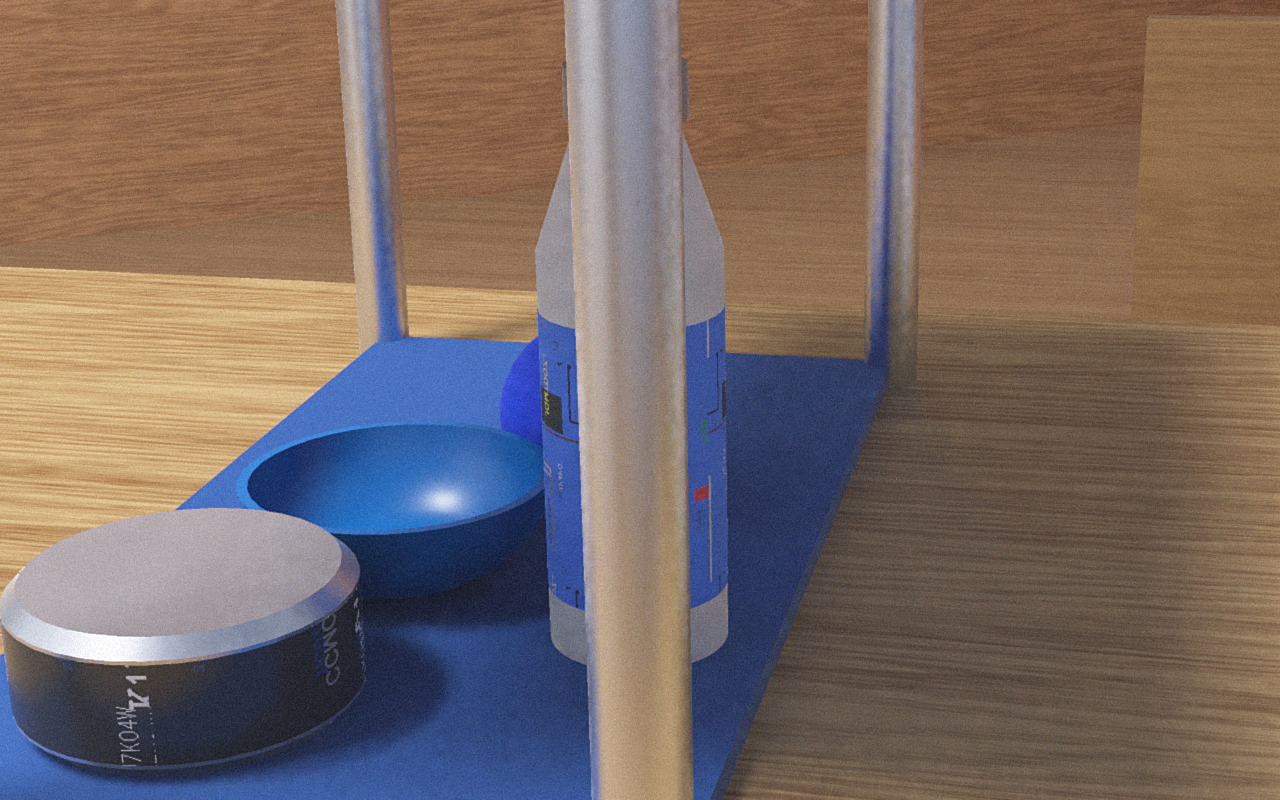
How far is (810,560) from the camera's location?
584 mm

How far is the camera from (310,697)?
47.9cm

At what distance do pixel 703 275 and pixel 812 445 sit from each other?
18.6cm

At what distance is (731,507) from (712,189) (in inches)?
134.09

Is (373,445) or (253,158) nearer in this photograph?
(373,445)

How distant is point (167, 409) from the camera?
74.0cm

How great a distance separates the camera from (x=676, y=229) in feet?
1.147

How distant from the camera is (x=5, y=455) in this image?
69.8 centimetres

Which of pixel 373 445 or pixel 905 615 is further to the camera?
pixel 373 445

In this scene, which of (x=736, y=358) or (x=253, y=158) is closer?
(x=736, y=358)

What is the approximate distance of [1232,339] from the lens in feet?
2.588

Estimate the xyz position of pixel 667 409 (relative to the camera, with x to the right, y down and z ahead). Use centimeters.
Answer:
(0.5, 0.2, 35.7)

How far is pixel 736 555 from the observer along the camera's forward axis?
58.5 cm

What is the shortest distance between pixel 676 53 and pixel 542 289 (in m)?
0.164

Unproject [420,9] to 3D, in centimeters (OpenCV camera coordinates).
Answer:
(-40.8, -72.6, 384.8)

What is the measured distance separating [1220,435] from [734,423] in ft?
0.531

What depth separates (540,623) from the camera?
545mm
